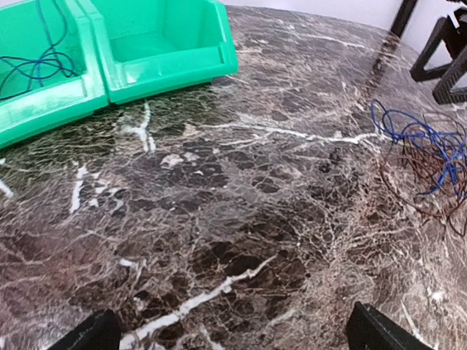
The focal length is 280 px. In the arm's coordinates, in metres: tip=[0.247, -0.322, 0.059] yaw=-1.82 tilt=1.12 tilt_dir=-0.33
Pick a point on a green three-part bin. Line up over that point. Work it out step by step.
Green three-part bin: pixel (146, 36)
Going straight down, the gripper lands at: (217, 342)
Error right in the image ≈ -0.102 m
Error up in the image ≈ 0.327 m
Image right, in the arm's axes = (cos(yaw), sin(yaw)) = (cos(-1.82), sin(-1.82)) = (-0.247, -0.969)
Image up, in the arm's axes = (-sin(yaw), cos(yaw)) = (0.969, -0.247)
Move = error right * image right + error up * image up = -0.102 * (-0.247, -0.969) + 0.327 * (0.969, -0.247) = (0.342, 0.018) m
Goal = tip + move = (0.247, -0.322) + (0.342, 0.018) = (0.589, -0.304) m
Distance to move = sqrt(0.342^2 + 0.018^2) = 0.342 m
Lined up before moving (within 0.02 m)? 0.342 >= 0.02, so no
